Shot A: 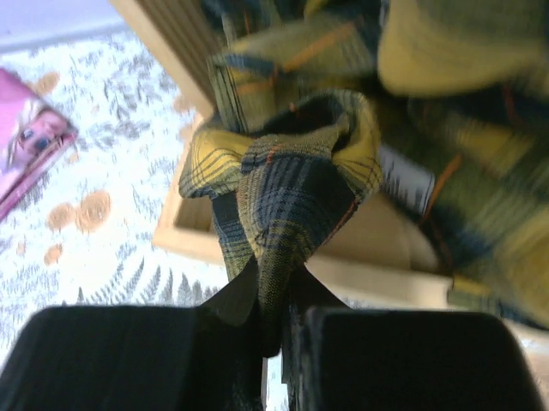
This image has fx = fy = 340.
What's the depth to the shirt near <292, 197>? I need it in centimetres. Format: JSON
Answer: {"answer_cm": 10.4}
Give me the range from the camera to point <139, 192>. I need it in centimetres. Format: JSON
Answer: {"answer_cm": 31.4}
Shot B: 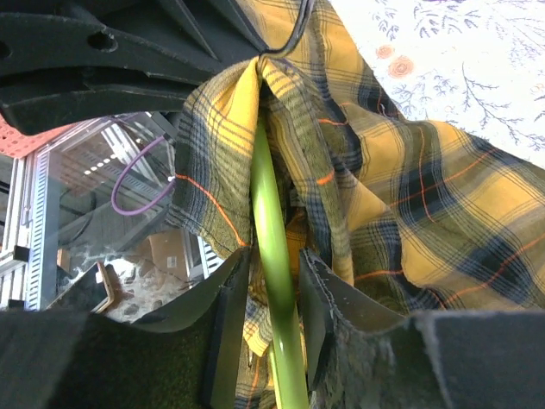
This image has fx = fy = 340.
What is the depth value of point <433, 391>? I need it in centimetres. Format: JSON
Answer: {"answer_cm": 3.0}
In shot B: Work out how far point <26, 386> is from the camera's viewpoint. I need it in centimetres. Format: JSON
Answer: {"answer_cm": 3.0}
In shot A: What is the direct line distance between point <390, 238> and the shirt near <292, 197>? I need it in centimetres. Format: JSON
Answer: {"answer_cm": 14.7}
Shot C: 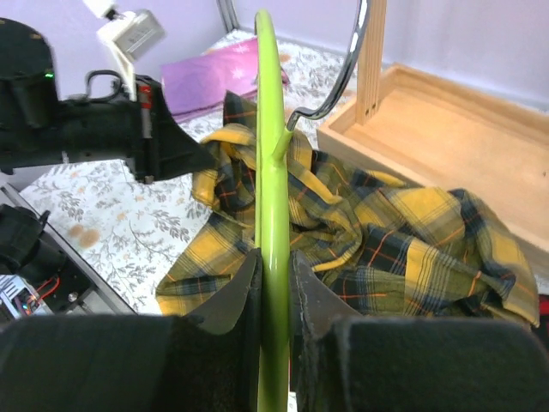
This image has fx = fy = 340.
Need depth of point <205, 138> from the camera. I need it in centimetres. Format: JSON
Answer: {"answer_cm": 39.6}
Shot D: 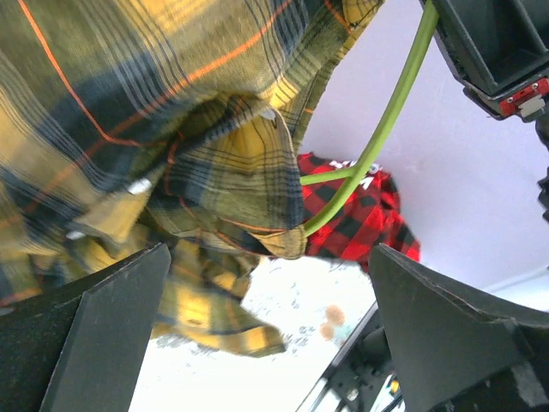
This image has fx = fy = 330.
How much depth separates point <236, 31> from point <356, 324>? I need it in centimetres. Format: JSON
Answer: {"answer_cm": 42.5}
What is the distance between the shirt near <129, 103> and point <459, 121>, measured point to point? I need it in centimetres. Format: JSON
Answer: {"answer_cm": 64.7}
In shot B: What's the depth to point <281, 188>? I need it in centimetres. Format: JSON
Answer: {"answer_cm": 14.8}
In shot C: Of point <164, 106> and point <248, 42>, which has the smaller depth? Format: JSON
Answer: {"answer": "point <164, 106>"}
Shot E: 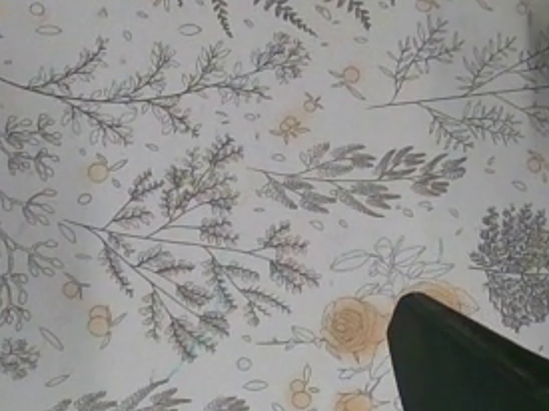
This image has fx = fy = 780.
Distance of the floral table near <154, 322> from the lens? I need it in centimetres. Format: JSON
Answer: {"answer_cm": 34.8}
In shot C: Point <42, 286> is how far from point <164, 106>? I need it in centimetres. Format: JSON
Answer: {"answer_cm": 42.0}
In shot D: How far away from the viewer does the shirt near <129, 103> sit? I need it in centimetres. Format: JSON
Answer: {"answer_cm": 16.1}
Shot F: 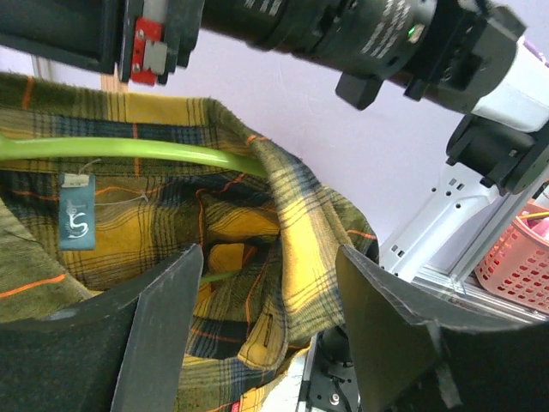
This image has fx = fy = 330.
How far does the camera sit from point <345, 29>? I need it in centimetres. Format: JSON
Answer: {"answer_cm": 13.9}
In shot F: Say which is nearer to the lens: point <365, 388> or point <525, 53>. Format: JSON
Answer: {"answer": "point <365, 388>"}
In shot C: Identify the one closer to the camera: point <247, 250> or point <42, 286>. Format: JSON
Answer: {"answer": "point <247, 250>"}
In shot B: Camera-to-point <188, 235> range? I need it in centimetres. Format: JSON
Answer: {"answer_cm": 51.3}
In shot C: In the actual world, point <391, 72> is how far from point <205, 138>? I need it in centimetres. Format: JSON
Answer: {"answer_cm": 44.0}
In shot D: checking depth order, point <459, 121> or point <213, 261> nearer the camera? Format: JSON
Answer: {"answer": "point <213, 261>"}
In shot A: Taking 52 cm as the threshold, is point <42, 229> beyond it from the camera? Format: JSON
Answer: {"answer": false}
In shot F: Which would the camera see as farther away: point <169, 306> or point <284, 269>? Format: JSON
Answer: {"answer": "point <284, 269>"}
